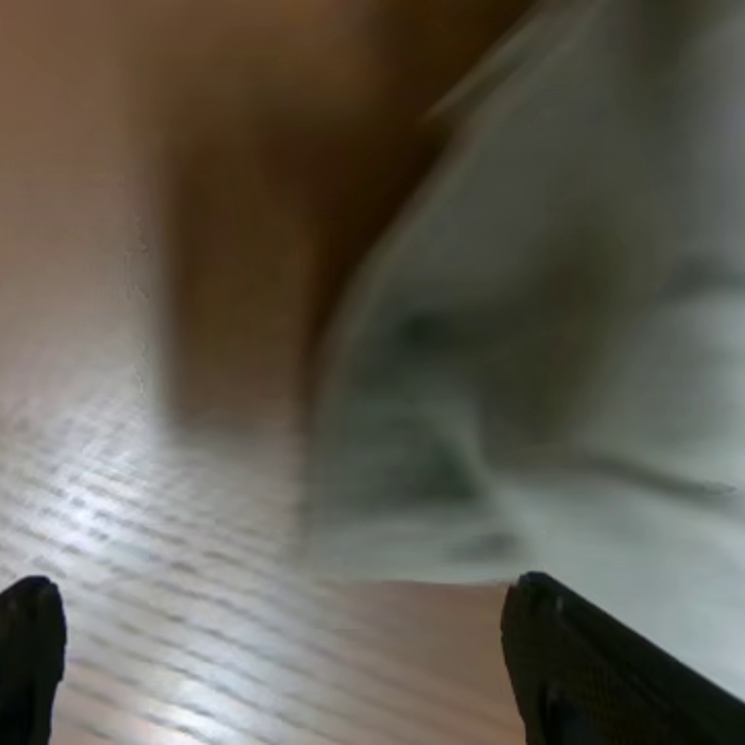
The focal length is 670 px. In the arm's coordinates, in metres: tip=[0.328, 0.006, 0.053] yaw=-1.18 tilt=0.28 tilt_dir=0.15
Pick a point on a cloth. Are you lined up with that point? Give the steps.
Cloth: pixel (628, 414)
Spot straight below the gripper: (264, 469)
Offset right in the picture ~ 0.086 m
Offset up in the picture ~ 0.013 m
Picture right, in the arm's axes = (cos(yaw), sin(yaw)) = (cos(-1.18), sin(-1.18)) = (0.381, -0.925)
Picture up, in the arm's axes = (-sin(yaw), cos(yaw)) = (0.925, 0.381)
Move = offset right * picture right + offset up * picture up = 0.086 * (0.381, -0.925) + 0.013 * (0.925, 0.381) = (0.045, -0.075) m
Goal = tip + move = (0.328, 0.006) + (0.045, -0.075) = (0.373, -0.069) m
Length of the move = sqrt(0.045**2 + (-0.075)**2) = 0.087 m
Lined up (within 0.02 m)? 0.087 >= 0.02, so no
